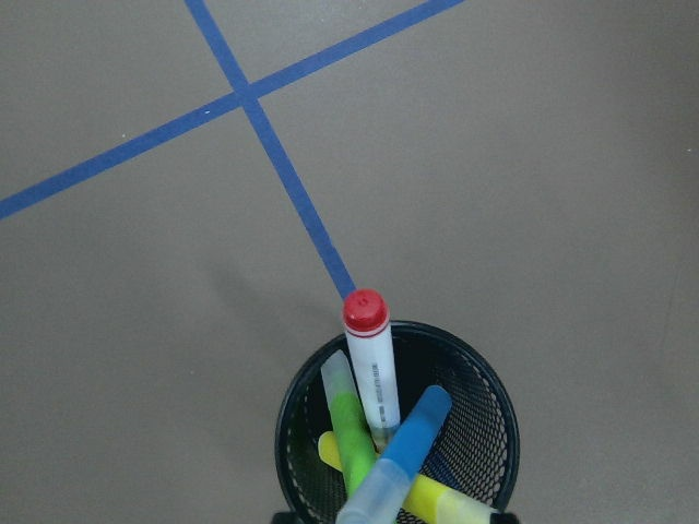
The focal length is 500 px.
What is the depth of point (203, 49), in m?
0.302
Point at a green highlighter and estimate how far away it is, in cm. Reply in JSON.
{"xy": [357, 455], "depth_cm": 19.9}
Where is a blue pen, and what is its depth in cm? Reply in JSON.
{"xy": [379, 496], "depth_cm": 16.7}
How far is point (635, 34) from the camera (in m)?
0.317
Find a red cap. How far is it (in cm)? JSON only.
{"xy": [365, 311], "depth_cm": 16.0}
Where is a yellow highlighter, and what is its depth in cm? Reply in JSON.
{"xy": [430, 501], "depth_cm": 17.9}
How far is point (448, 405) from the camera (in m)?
0.245
